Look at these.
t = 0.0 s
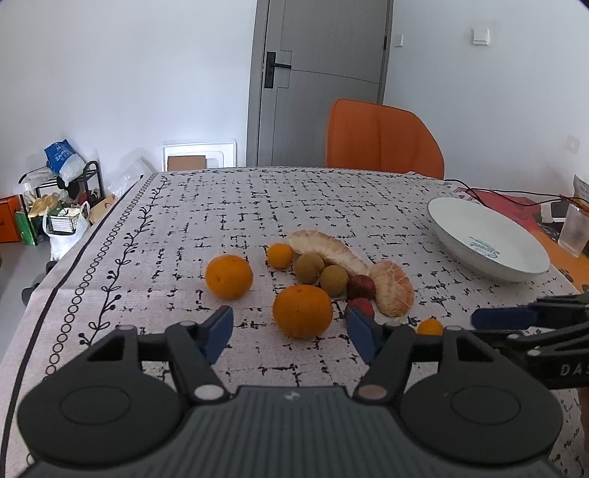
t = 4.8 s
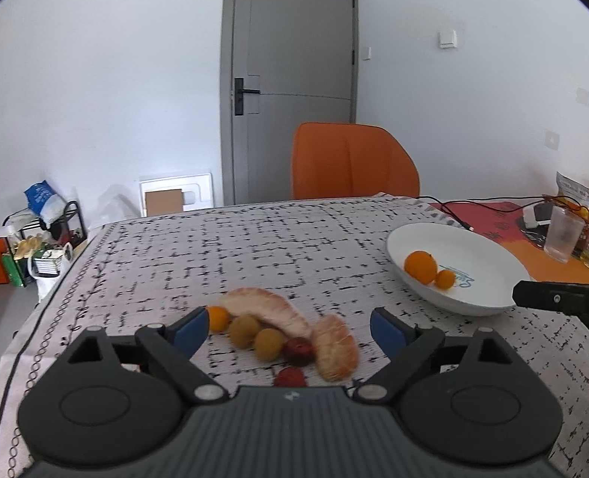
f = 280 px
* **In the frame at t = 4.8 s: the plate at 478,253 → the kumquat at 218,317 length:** 14.3 inches
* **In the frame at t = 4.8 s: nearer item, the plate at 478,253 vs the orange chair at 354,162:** the plate
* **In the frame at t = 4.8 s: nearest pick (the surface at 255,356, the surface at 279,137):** the surface at 255,356
